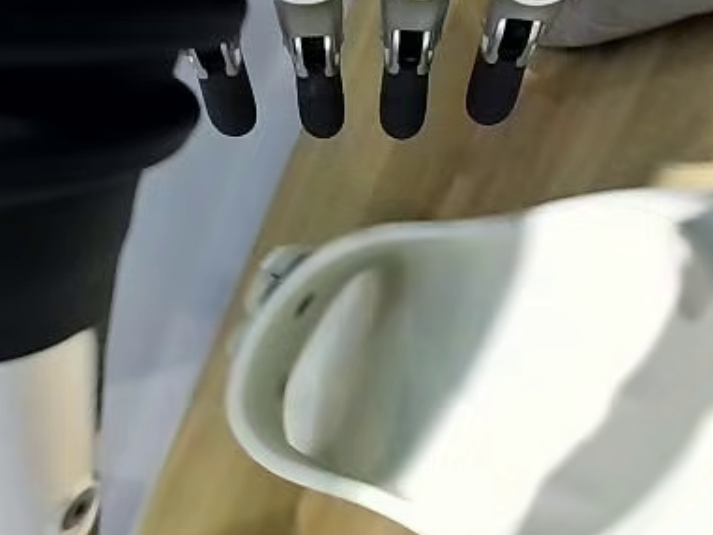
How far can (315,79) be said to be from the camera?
0.491ft

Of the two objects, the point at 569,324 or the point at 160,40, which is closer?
the point at 160,40

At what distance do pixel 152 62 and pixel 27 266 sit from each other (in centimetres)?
2.3

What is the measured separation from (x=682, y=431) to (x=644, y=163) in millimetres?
93

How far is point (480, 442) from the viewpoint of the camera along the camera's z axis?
15.9cm

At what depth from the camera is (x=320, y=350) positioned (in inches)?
7.72

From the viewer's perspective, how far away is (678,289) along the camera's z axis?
129mm

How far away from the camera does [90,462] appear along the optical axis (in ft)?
0.26

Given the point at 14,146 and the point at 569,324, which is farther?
the point at 569,324

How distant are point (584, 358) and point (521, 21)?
0.255 ft

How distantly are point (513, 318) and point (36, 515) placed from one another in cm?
11.7

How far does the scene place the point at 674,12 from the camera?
0.17m

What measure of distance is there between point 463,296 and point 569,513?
0.06m

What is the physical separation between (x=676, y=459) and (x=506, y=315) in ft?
0.16

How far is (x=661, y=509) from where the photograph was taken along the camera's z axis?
4.98 inches

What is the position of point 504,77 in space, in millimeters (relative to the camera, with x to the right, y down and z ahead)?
(34, -44, 134)

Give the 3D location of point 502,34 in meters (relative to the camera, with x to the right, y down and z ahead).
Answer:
(0.031, -0.050, 0.124)

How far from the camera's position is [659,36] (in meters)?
0.19

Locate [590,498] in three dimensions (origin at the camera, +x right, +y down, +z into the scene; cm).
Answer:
(5.2, 5.1, 13.6)

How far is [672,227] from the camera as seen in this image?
0.423 feet
